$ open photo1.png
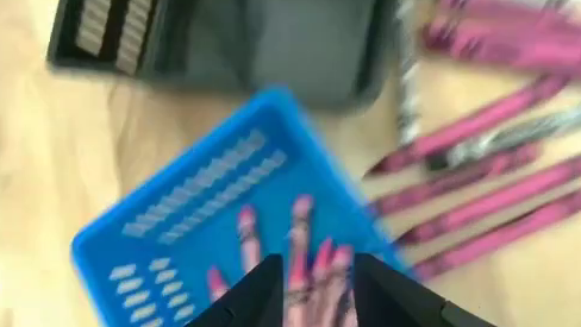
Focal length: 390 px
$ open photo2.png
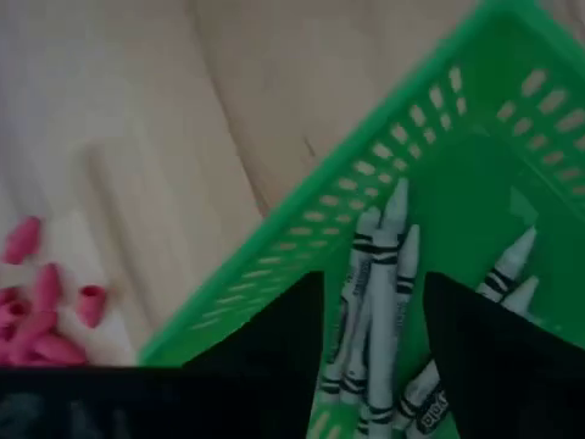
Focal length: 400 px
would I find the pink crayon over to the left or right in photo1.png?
right
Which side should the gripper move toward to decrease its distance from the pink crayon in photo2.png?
left
